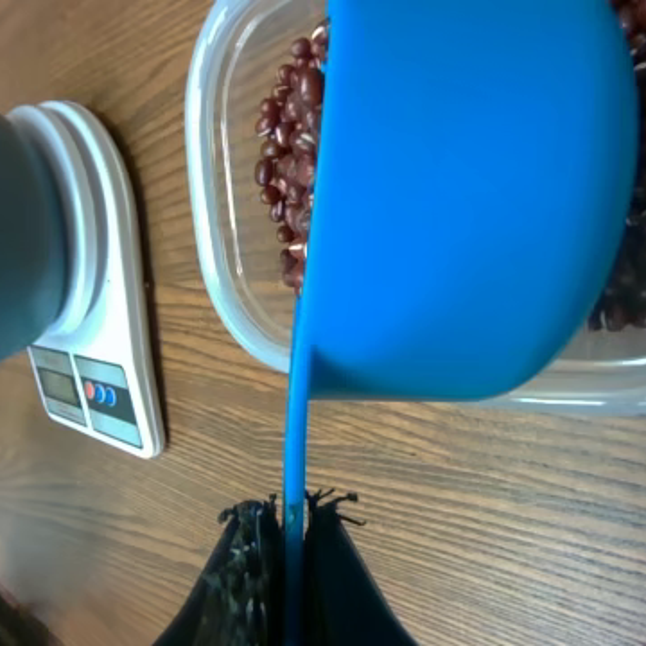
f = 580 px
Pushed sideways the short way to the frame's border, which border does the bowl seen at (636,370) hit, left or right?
right
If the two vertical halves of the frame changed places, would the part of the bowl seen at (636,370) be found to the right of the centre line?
no
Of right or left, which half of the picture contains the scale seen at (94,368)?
left
